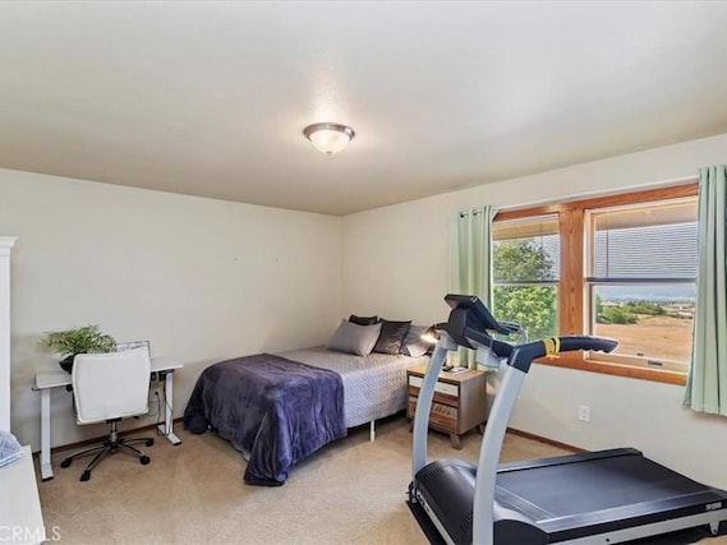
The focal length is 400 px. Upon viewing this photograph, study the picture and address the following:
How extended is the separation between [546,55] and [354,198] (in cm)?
288

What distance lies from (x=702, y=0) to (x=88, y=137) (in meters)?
3.16

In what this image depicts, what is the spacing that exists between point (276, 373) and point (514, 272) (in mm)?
2362

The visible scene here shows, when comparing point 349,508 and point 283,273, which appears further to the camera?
point 283,273

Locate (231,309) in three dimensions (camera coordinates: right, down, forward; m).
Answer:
(-1.48, 0.41, 4.47)

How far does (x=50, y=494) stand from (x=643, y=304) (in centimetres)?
441

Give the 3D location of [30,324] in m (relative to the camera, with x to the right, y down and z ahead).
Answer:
(-2.75, 0.43, 3.30)

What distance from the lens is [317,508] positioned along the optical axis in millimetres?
2494

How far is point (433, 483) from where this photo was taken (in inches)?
92.0

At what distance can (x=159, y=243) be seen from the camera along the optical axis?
397cm

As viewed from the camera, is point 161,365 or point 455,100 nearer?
point 455,100

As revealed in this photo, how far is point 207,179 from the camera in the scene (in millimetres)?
3555

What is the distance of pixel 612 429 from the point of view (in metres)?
3.04

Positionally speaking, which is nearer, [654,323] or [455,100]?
[455,100]

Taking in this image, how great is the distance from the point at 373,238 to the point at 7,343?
3655 millimetres

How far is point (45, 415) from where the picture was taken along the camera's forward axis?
3.06 meters

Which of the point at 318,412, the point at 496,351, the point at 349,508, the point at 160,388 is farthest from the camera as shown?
the point at 160,388

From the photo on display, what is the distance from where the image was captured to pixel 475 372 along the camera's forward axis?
3678 mm

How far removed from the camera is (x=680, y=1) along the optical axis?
1.34 meters

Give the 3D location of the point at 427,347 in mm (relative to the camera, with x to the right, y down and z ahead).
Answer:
(676, 796, 4184)

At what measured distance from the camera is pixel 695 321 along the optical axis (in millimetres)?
2618

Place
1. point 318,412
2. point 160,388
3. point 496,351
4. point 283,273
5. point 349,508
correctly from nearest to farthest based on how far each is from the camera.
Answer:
point 496,351, point 349,508, point 318,412, point 160,388, point 283,273

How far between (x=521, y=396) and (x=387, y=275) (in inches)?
79.9
